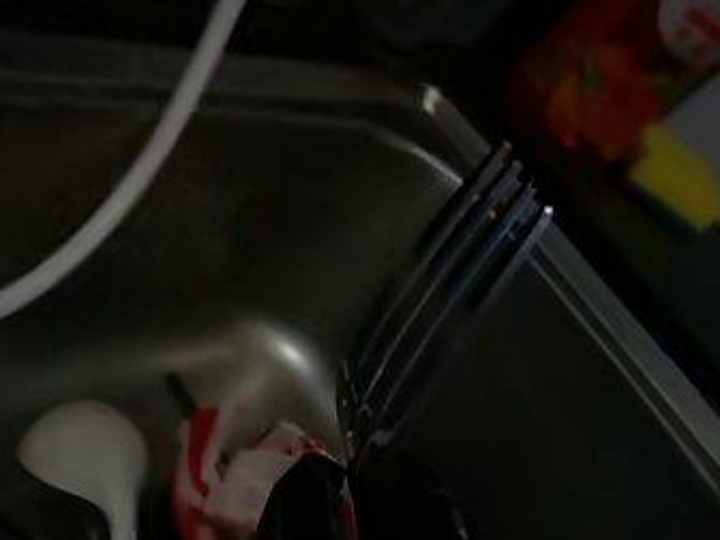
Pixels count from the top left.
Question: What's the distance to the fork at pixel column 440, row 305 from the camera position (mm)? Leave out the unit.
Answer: 116

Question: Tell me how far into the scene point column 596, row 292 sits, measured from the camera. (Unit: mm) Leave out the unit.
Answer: 531

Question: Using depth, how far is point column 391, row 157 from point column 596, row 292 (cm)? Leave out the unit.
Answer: 14.5

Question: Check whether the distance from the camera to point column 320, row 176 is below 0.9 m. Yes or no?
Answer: Yes.

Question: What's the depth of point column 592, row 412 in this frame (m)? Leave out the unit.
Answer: 0.523

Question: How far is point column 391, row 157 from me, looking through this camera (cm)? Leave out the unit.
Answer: 53.4

